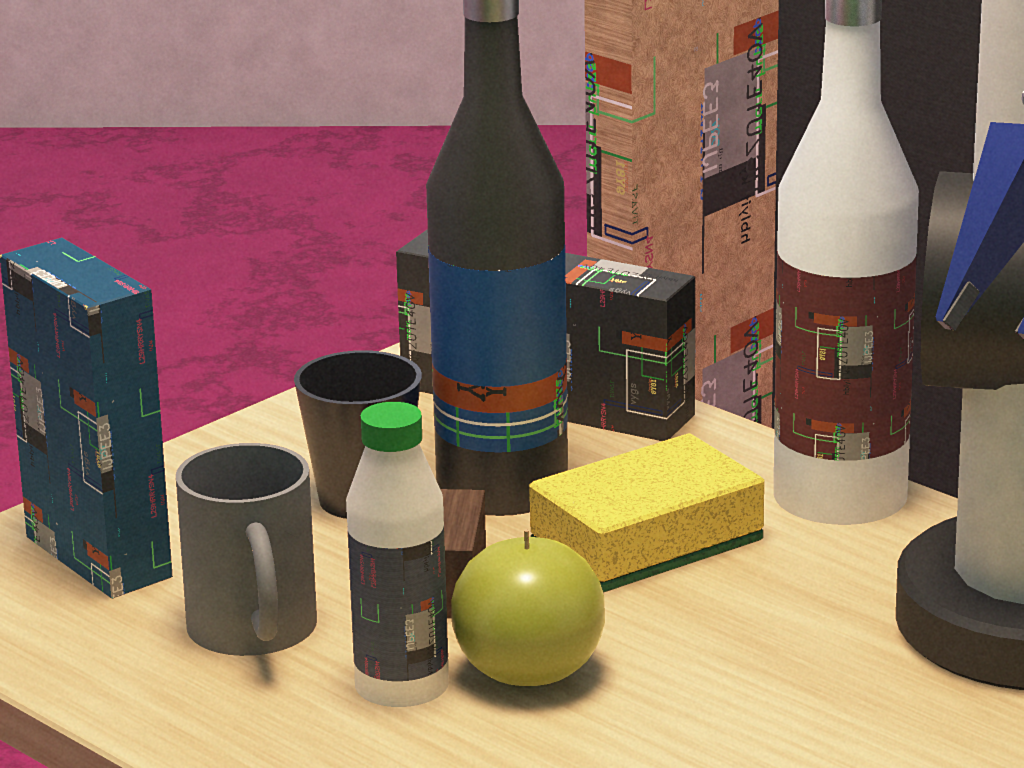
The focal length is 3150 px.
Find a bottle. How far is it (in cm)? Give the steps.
Pixel: (845, 293)
Opposite edges: (777, 260), (915, 263)
Span in the image = sqrt((915 - 777)^2 + (263 - 260)^2) = 138 px
True span ≈ 7.5 cm
Depth = focal length * true span / span in the image = 3150 * 7.5 / 138 = 171.2 cm
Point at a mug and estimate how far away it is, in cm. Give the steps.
Pixel: (247, 548)
Opposite edges: (240, 443), (255, 654)
Span in the image = sqrt((255 - 240)^2 + (654 - 443)^2) = 212 px
True span ≈ 11.3 cm
Depth = focal length * true span / span in the image = 3150 * 11.3 / 212 = 167.9 cm
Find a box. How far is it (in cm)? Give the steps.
Pixel: (87, 415)
Opposite edges: (72, 244), (106, 594)
Span in the image = sqrt((106 - 72)^2 + (594 - 244)^2) = 352 px
True span ≈ 19.0 cm
Depth = focal length * true span / span in the image = 3150 * 19.0 / 352 = 170.0 cm
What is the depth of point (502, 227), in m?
1.704
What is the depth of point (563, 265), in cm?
174.4
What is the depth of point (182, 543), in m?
1.637
